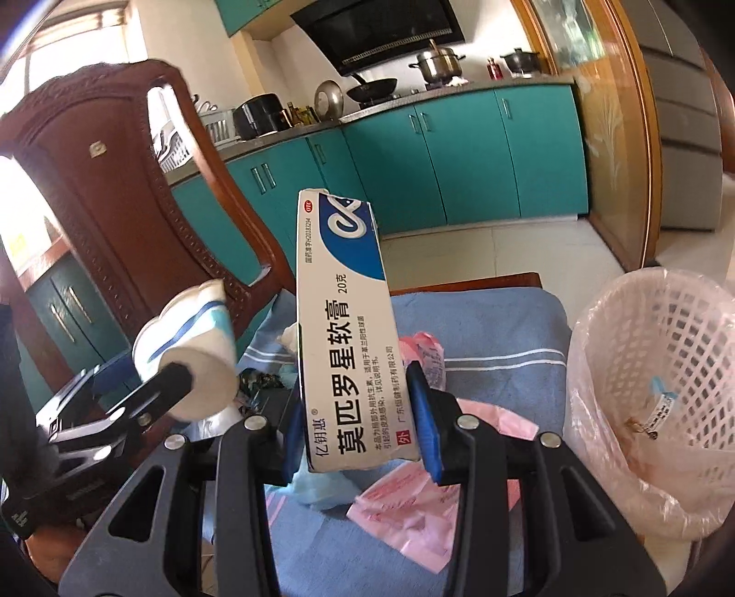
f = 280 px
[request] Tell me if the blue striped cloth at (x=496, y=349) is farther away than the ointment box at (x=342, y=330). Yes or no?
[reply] Yes.
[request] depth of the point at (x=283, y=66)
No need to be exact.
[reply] Approximately 60 inches.
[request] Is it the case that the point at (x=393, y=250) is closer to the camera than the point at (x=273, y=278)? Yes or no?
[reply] No.
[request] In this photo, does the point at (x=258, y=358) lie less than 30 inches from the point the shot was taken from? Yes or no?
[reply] Yes.
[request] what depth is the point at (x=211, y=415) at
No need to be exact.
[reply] Approximately 5 inches.
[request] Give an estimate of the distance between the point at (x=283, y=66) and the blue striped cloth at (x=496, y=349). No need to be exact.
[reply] Approximately 91 inches.
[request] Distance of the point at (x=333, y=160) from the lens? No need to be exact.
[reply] Approximately 50 inches.
